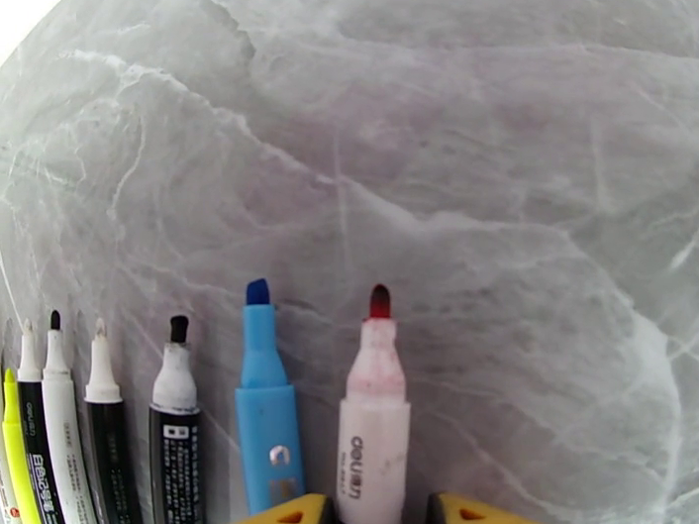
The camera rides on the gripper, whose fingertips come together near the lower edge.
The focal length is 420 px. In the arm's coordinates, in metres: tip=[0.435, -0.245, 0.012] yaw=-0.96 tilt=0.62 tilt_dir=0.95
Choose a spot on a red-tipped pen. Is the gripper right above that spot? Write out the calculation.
Red-tipped pen: at (373, 429)
Where the gripper would land: (394, 509)
Offset right in the image ≈ -0.001 m
Offset up in the image ≈ 0.023 m
Image right, in the arm's axes = (cos(yaw), sin(yaw)) = (cos(-0.96), sin(-0.96)) = (0.574, -0.819)
Image up, in the arm's axes = (-sin(yaw), cos(yaw)) = (0.819, 0.574)
Move = offset right × image right + offset up × image up = -0.001 × (0.574, -0.819) + 0.023 × (0.819, 0.574) = (0.018, 0.014) m
Target = tip + move = (0.435, -0.245) + (0.018, 0.014) = (0.453, -0.231) m
Distance to move = √(0.018² + 0.014²) = 0.023 m
Lined up (within 0.02 m)? 0.023 ≥ 0.02, so no
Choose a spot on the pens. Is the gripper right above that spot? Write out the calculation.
Pens: at (174, 429)
Where the gripper would land: (394, 509)
Offset right in the image ≈ -0.057 m
Offset up in the image ≈ 0.016 m
Image right, in the arm's axes = (cos(yaw), sin(yaw)) = (cos(-0.96), sin(-0.96)) = (0.574, -0.819)
Image up, in the arm's axes = (-sin(yaw), cos(yaw)) = (0.819, 0.574)
Move = offset right × image right + offset up × image up = -0.057 × (0.574, -0.819) + 0.016 × (0.819, 0.574) = (-0.020, 0.056) m
Target = tip + move = (0.435, -0.245) + (-0.020, 0.056) = (0.415, -0.189) m
Distance to move = √((-0.020)² + 0.056²) = 0.059 m
Lined up (within 0.02 m)? 0.059 ≥ 0.02, so no
